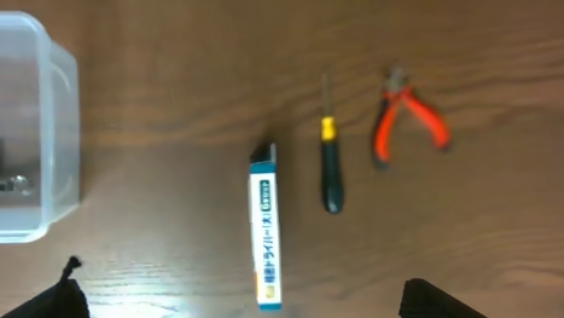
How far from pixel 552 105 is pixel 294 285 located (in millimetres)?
344

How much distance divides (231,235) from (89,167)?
168 mm

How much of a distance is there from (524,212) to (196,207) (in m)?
0.361

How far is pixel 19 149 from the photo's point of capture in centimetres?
38.8

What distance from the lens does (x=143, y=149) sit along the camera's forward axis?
40.5 cm

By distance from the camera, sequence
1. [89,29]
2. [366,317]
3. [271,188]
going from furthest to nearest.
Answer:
1. [366,317]
2. [89,29]
3. [271,188]

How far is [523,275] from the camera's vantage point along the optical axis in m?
0.459

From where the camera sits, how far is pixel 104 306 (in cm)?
40.2

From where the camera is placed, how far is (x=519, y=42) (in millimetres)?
453

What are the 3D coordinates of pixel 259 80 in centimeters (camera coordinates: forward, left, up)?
(41.9, 2.5, 8.3)

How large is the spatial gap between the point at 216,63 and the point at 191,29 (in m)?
0.045

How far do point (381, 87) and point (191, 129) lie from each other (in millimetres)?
208

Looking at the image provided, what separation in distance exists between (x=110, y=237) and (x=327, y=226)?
0.235 m

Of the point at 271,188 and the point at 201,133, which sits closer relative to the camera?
the point at 271,188

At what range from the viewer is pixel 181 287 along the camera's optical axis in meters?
0.413

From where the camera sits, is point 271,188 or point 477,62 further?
point 477,62

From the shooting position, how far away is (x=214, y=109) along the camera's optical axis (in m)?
0.414

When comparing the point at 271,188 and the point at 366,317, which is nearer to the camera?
the point at 271,188

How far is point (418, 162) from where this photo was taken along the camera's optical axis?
1.449 ft

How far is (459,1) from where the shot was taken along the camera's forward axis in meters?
0.444

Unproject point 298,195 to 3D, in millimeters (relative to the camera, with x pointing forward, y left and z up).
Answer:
(426, -17, -39)

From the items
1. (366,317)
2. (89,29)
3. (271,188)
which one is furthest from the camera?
(366,317)

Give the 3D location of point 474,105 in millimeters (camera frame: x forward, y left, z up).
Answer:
(448, -206, 57)
